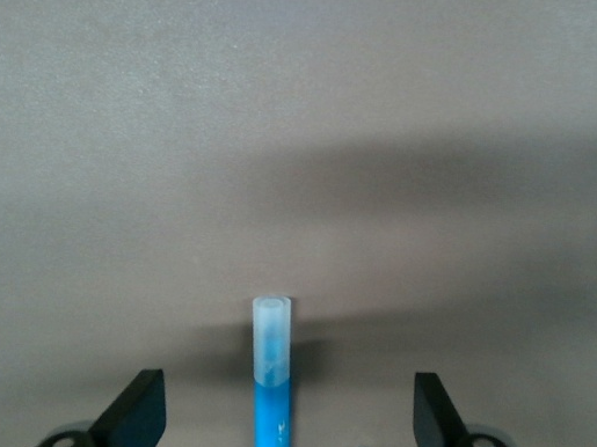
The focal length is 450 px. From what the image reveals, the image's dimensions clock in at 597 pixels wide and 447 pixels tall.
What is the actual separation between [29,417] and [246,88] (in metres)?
0.180

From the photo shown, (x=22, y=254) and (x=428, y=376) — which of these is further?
(x=22, y=254)

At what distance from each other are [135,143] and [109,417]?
104mm

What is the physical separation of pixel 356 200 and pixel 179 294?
86 millimetres

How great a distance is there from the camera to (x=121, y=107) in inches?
7.05

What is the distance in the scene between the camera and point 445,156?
0.574ft

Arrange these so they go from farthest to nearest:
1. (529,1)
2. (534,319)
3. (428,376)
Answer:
(534,319) > (529,1) > (428,376)

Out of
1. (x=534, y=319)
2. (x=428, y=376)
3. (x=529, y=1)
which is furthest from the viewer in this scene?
(x=534, y=319)

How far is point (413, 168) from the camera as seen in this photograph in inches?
6.97

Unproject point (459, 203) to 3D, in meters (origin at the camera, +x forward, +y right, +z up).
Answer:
(0.179, 0.066, 0.008)

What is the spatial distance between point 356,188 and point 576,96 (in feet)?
0.303

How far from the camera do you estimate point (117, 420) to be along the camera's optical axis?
0.121m

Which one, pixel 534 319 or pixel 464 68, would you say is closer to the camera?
pixel 464 68

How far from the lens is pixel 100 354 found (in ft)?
0.669

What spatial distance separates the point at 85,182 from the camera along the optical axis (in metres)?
0.187

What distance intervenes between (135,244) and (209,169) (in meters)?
0.046

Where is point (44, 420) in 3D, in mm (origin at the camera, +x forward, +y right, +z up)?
(213, -117, -92)

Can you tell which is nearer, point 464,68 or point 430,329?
point 464,68

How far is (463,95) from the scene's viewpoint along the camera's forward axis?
169 mm

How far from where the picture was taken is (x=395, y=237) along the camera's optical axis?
7.23 inches

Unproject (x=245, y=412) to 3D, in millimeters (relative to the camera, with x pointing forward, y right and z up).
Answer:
(206, -24, -87)

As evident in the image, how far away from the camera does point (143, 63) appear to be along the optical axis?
175 mm

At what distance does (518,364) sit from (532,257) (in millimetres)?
49
